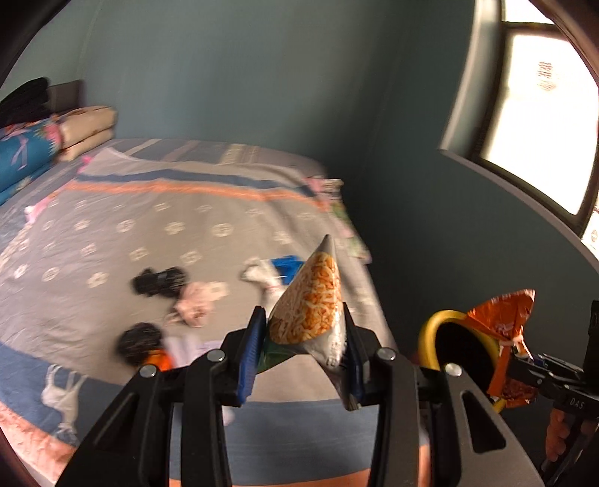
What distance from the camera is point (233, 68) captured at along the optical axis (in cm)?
116.2

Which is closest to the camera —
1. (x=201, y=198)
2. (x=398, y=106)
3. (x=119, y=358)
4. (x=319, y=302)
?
(x=319, y=302)

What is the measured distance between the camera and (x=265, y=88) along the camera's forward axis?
128.1cm

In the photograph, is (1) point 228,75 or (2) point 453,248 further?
(1) point 228,75

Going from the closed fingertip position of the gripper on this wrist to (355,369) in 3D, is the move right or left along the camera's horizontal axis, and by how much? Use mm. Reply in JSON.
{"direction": "right", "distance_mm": 20}

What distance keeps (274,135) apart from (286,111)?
202mm

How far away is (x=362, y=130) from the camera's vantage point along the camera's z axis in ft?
4.884

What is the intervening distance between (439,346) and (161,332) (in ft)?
1.930

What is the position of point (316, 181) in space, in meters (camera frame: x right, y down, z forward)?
(0.072, -0.311, 0.949)

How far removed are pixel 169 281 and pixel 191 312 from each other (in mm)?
79

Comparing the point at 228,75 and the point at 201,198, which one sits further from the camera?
the point at 228,75

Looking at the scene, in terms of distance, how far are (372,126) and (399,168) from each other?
0.575m

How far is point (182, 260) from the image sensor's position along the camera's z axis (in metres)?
0.475

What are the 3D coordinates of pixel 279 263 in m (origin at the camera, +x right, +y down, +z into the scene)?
(-0.046, 0.019, 0.516)

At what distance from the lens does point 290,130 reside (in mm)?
1485

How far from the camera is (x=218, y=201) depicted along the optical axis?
0.675 meters

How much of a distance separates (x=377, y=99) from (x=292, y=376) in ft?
5.795

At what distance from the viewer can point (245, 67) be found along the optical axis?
1.169 metres

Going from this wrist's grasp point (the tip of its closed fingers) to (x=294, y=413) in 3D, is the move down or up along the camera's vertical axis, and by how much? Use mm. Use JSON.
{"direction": "down", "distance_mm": 197}

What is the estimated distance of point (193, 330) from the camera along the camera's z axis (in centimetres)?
35.3

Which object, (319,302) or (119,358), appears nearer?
(319,302)

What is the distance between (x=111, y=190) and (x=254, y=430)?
0.830 metres

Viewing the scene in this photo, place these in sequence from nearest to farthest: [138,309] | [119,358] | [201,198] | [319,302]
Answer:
[319,302] → [119,358] → [138,309] → [201,198]

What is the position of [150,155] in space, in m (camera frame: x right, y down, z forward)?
(-0.856, -0.569, 1.030)

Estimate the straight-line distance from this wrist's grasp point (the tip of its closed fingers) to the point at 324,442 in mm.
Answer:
261

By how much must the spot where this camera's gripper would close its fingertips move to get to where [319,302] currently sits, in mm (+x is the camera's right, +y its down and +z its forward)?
(9, -15, -34)

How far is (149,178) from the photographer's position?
681mm
